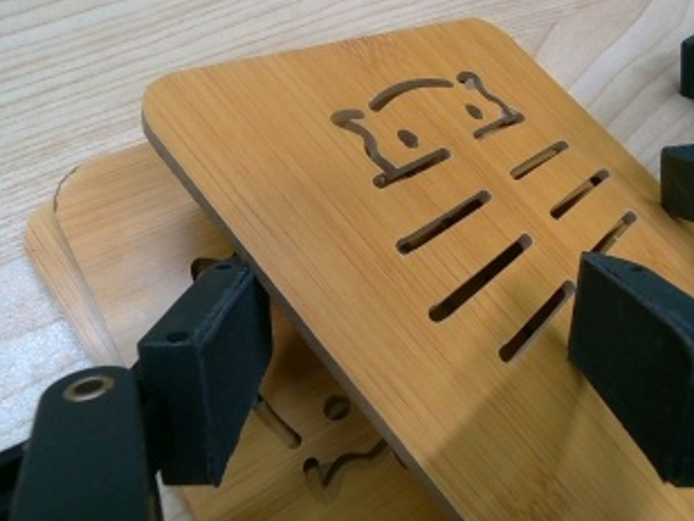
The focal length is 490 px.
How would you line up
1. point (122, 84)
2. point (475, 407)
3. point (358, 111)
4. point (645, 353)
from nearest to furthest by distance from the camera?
point (645, 353) → point (475, 407) → point (358, 111) → point (122, 84)

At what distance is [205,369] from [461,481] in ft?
0.177

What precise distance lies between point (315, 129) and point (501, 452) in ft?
0.257

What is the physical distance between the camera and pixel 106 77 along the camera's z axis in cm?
14.9

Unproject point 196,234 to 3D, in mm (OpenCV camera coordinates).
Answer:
(-38, -7, 126)

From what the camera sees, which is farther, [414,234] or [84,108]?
[84,108]

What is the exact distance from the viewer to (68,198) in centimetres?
12.1

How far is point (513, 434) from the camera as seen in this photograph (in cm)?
9.8

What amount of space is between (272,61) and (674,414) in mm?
114

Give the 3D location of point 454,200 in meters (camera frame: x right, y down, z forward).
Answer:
(0.024, -0.013, 0.108)

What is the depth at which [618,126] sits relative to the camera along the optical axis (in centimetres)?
17.6

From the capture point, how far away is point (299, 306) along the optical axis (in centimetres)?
8.6

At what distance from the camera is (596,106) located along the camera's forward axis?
17.8 cm

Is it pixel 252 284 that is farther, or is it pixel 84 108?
pixel 84 108

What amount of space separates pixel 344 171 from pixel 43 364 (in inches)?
3.19

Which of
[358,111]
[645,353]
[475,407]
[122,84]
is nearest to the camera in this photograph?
[645,353]

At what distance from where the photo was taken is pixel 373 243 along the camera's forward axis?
10.9cm

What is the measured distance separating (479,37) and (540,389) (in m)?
0.124

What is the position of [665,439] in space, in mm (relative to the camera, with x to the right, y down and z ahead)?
(47, 26, 68)

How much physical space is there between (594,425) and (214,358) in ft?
0.228

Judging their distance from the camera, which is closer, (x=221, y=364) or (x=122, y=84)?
(x=221, y=364)

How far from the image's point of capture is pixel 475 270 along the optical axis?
115 mm

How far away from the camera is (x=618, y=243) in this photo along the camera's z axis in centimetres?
12.8
